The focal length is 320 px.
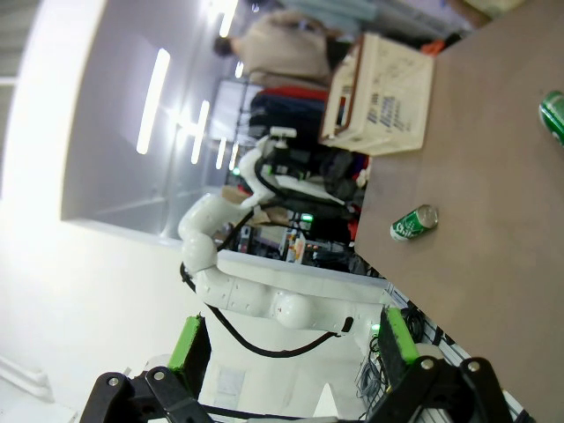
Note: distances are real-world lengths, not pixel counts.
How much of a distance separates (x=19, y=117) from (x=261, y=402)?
7.630 ft

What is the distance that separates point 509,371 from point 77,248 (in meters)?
1.943

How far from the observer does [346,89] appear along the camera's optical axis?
37.28 inches

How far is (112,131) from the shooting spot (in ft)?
6.610

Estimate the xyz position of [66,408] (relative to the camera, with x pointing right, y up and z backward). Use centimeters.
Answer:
(-165.2, -142.8, -170.1)

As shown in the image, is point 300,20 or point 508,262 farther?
point 300,20

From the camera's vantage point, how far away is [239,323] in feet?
5.425

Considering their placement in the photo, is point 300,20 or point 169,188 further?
point 169,188

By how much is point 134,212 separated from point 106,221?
0.423m

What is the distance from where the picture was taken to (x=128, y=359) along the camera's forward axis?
1.650 metres

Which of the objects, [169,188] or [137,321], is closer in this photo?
[137,321]

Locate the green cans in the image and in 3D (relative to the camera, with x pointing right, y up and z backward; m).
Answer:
(414, 223), at (0.256, -0.010, -0.605)

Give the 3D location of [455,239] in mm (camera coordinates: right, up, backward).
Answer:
(309, -38, -532)

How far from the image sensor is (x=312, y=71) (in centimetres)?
200.7

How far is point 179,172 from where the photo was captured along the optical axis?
3387 mm

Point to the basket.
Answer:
(379, 98)

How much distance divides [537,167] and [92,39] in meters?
2.168

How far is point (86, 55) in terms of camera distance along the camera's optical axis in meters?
1.503

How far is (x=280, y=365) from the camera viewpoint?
1699mm
